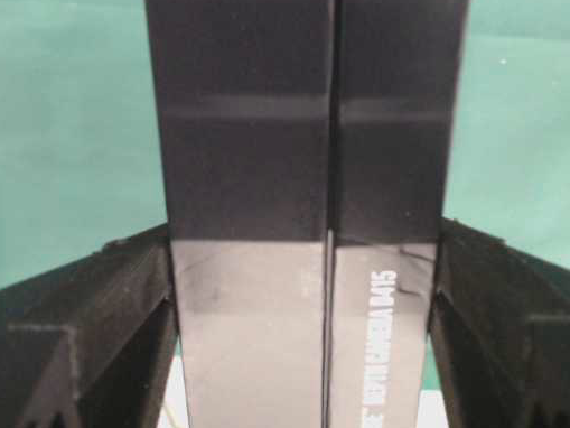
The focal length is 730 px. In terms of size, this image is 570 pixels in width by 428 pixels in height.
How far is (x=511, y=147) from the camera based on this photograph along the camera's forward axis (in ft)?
1.354

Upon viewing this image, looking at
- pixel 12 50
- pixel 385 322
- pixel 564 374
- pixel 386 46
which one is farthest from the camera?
pixel 12 50

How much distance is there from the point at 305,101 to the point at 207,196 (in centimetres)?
2.6

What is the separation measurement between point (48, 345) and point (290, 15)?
63 mm

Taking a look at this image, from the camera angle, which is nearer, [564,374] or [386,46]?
[564,374]

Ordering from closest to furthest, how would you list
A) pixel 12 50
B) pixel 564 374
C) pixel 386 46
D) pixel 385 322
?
pixel 564 374, pixel 386 46, pixel 385 322, pixel 12 50

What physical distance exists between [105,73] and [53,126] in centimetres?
4.3

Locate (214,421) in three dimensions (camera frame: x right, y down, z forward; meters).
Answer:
(-0.016, 0.047, 0.164)

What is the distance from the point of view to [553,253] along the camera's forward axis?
0.438m

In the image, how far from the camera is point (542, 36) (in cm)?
38.6

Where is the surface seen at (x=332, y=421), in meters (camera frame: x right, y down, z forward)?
(0.011, 0.047, 0.163)

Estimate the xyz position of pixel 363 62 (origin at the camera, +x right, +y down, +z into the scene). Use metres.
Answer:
(0.013, -0.026, 0.123)

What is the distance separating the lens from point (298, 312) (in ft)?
0.483

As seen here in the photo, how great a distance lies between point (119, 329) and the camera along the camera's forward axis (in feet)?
0.373

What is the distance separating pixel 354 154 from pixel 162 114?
35 millimetres

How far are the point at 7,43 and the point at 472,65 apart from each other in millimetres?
250

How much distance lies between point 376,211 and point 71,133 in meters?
0.308

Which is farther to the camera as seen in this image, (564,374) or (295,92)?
(295,92)

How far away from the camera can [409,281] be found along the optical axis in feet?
0.470

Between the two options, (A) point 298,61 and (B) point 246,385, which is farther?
(B) point 246,385

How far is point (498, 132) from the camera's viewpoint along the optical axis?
16.13 inches

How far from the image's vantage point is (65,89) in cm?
39.9

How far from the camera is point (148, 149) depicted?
1.351 ft
